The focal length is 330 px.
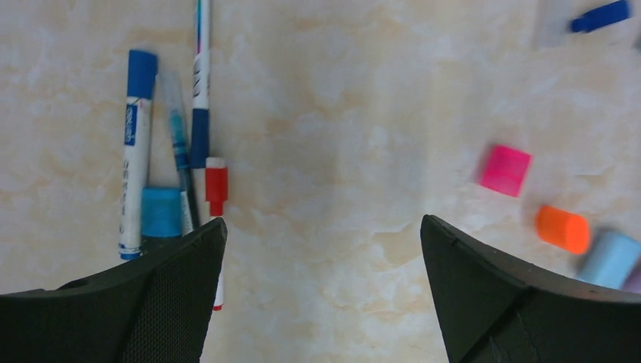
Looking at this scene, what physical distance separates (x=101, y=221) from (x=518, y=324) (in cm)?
26.5

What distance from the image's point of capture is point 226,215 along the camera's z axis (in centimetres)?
23.7

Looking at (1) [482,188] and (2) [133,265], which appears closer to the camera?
(2) [133,265]

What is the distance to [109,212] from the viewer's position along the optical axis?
237 mm

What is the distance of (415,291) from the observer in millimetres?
242

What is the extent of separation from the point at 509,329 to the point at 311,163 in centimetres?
17.1

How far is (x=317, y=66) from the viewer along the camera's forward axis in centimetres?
22.5

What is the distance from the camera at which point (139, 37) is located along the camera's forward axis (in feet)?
0.73

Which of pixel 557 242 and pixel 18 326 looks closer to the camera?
pixel 18 326

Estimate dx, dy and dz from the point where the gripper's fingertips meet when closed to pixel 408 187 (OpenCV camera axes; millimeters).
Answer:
(59, -15, 84)

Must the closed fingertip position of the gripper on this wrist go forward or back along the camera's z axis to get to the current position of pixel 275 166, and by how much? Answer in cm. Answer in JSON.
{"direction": "forward", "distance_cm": 8.4}

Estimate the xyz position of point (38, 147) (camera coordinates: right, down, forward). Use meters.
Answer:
(-0.207, -0.025, 0.232)

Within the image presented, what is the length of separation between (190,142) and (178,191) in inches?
1.40

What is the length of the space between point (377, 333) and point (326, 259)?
0.227 ft

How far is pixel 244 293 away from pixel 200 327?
13.1 centimetres

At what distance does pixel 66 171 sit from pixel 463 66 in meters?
0.29

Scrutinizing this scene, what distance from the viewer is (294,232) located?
9.37 inches

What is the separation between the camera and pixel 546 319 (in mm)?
64

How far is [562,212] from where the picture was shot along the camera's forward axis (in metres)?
0.22

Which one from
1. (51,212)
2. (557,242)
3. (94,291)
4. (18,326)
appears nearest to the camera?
(18,326)

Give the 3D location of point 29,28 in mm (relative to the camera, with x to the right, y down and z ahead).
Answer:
(-205, -106, 223)

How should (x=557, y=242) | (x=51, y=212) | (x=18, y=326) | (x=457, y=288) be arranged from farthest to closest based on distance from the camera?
(x=51, y=212)
(x=557, y=242)
(x=457, y=288)
(x=18, y=326)

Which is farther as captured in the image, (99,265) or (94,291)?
(99,265)

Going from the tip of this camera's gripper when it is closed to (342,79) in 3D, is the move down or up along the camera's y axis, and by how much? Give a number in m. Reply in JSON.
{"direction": "up", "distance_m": 0.090}

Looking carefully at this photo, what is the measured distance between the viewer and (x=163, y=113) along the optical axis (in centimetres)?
22.8

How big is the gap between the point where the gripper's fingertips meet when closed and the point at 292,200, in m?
0.09

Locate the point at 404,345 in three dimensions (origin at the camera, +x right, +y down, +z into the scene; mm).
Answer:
(60, 125, 247)
